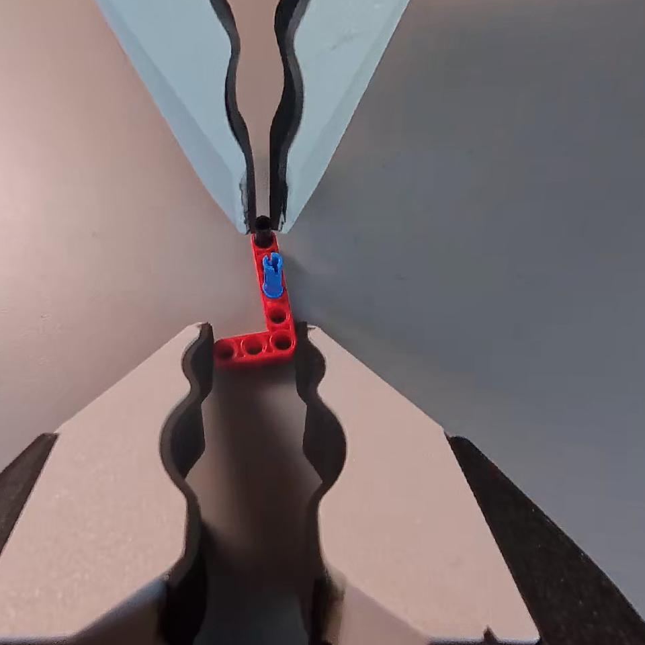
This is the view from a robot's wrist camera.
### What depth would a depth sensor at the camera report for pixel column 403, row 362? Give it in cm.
15.8 cm

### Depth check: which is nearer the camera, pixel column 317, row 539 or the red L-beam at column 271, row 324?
pixel column 317, row 539

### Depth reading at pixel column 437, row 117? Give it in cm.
19.2 cm

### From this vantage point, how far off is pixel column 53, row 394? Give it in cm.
14.4 cm

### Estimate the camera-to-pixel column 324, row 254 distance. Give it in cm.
16.9 cm

